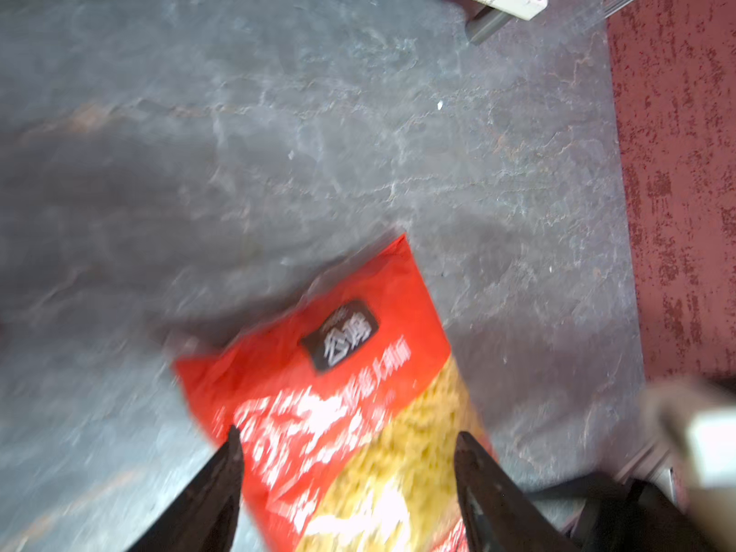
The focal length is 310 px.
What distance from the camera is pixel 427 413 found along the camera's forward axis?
8.04 inches

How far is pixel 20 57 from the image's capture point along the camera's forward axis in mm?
134

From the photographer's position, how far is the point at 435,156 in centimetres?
29.3

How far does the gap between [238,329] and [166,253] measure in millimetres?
56

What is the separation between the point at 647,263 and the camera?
0.592 m

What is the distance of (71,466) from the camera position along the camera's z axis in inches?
5.29

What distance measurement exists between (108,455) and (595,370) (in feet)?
1.752

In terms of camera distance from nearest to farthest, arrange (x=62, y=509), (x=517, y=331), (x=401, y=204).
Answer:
(x=62, y=509)
(x=401, y=204)
(x=517, y=331)

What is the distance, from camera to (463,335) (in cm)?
29.7

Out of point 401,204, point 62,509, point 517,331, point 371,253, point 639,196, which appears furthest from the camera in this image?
point 639,196

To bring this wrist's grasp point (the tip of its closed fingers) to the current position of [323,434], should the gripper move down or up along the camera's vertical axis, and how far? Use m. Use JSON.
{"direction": "down", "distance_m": 0.027}

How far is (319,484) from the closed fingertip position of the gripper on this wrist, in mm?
85

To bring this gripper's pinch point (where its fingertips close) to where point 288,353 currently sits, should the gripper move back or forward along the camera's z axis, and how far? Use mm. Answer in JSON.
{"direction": "forward", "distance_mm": 65}

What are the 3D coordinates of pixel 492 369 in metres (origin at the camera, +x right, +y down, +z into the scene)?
(0.122, 0.087, 0.318)

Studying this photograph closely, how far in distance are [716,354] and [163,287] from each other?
766mm

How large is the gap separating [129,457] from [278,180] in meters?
0.165

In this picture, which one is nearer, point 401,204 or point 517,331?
point 401,204

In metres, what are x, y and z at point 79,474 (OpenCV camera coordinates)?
(-0.134, 0.086, 0.136)

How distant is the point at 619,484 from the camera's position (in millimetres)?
206

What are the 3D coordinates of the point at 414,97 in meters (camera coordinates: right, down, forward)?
(0.041, -0.150, 0.283)

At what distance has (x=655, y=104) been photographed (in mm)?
572

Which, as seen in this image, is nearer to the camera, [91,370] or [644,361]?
[91,370]

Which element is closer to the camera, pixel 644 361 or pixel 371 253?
pixel 371 253

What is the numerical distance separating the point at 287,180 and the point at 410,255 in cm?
10.0

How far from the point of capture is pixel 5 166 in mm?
128

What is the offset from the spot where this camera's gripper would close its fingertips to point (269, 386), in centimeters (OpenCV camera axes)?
(-4.1, 0.0, 5.5)

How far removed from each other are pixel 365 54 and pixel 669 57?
61.6 cm
